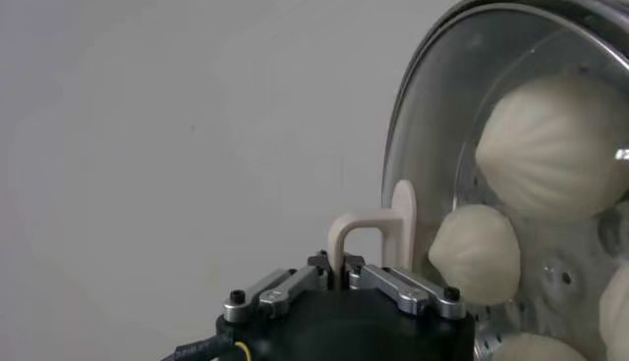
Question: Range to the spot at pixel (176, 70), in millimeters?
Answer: 474

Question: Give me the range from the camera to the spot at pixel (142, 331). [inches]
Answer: 20.3

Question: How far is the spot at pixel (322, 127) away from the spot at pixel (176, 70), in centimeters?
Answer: 23.1

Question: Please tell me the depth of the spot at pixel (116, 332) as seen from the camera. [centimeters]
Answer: 51.8

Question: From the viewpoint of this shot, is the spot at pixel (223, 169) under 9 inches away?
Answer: No

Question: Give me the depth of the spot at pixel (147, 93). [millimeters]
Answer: 476

